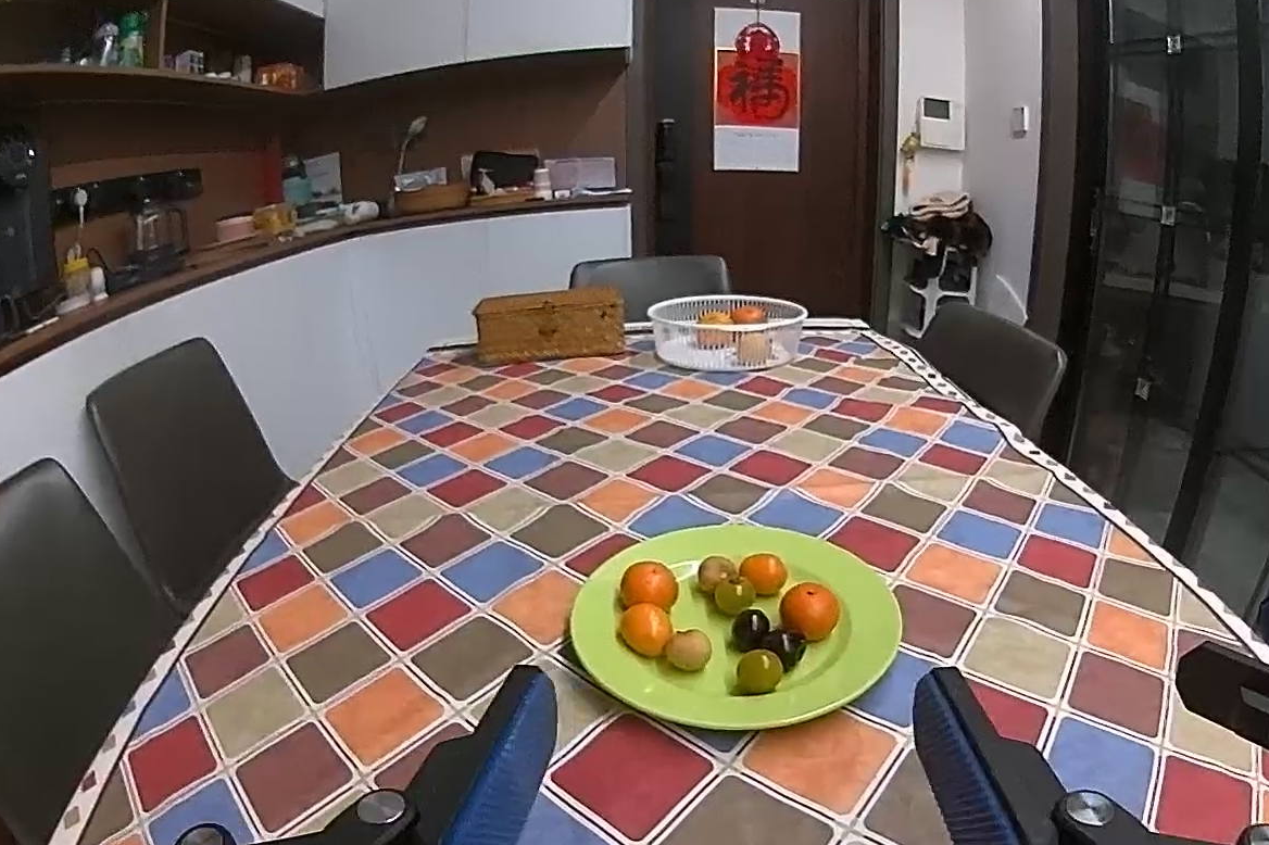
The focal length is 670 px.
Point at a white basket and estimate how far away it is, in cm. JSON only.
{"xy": [727, 333], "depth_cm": 97.5}
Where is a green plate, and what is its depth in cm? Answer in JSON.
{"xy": [852, 659], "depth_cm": 40.7}
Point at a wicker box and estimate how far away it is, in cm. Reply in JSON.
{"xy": [550, 325], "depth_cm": 105.4}
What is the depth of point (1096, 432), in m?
1.90
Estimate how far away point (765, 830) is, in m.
0.31
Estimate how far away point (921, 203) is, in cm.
218.5
